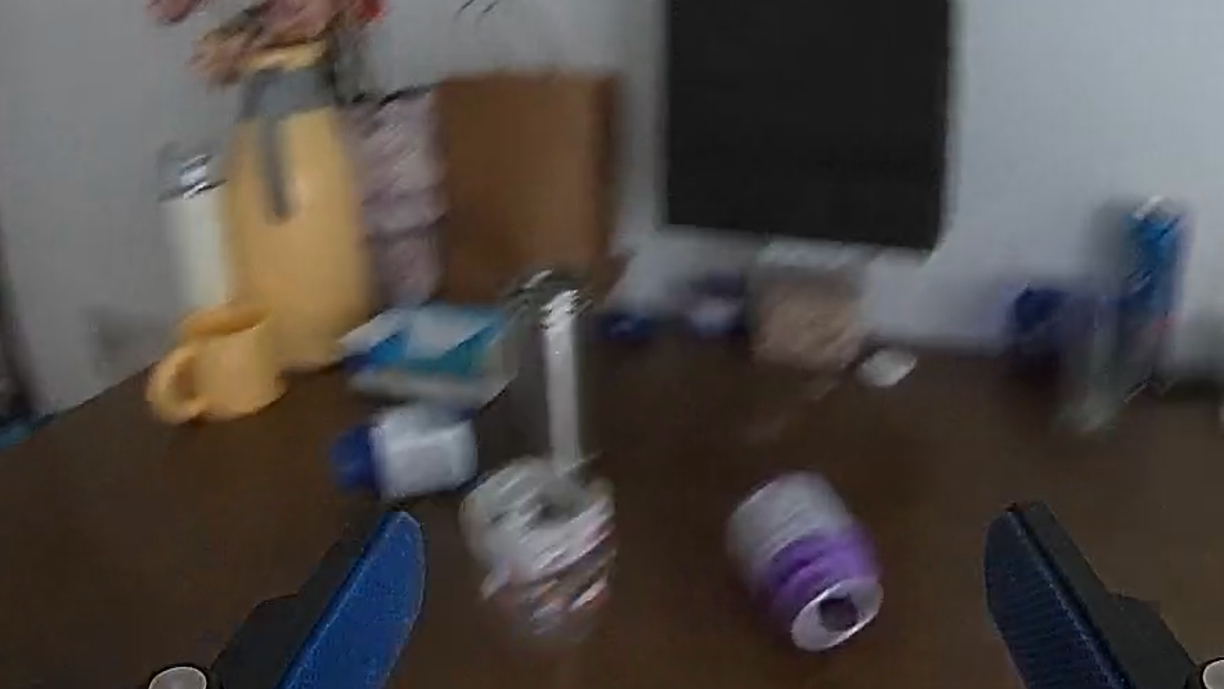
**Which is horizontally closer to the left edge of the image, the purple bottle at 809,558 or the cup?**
the cup

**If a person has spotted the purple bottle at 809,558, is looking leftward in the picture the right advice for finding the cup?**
yes

